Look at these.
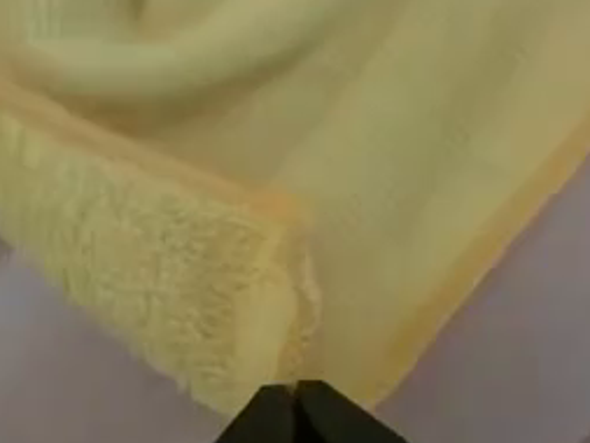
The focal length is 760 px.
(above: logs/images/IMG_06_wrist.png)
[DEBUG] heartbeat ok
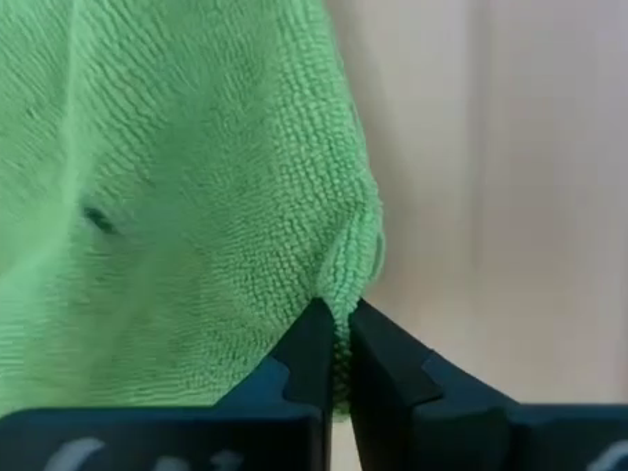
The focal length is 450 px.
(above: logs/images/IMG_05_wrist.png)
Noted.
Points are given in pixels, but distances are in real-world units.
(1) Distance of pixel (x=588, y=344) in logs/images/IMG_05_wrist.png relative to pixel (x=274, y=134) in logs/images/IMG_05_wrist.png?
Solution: The direct distance between pixel (x=274, y=134) in logs/images/IMG_05_wrist.png and pixel (x=588, y=344) in logs/images/IMG_05_wrist.png works out to 10.6 centimeters.
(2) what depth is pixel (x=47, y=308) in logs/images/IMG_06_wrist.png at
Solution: Pixel (x=47, y=308) in logs/images/IMG_06_wrist.png sits 13.0 centimeters from the camera.
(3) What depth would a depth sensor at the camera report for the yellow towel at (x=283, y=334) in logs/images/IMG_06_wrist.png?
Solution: The camera is separated from the yellow towel at (x=283, y=334) in logs/images/IMG_06_wrist.png by 12.0 centimeters.
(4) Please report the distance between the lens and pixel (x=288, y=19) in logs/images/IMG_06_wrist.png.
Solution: Along the camera's viewing axis, pixel (x=288, y=19) in logs/images/IMG_06_wrist.png is 12.9 centimeters out.
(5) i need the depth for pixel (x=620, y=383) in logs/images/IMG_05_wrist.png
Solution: By my estimate, pixel (x=620, y=383) in logs/images/IMG_05_wrist.png is 13.0 centimeters from the camera.
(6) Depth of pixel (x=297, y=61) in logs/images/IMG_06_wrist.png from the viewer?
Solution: Pixel (x=297, y=61) in logs/images/IMG_06_wrist.png sits 13.0 centimeters from the camera.
